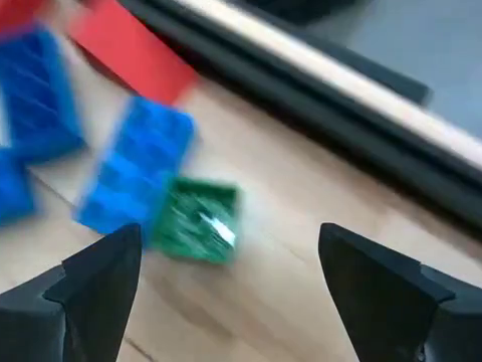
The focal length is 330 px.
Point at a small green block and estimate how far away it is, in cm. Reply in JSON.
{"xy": [196, 218], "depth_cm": 13.5}
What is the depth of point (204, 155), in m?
0.163
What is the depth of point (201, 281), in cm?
14.7
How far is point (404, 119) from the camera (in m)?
0.143
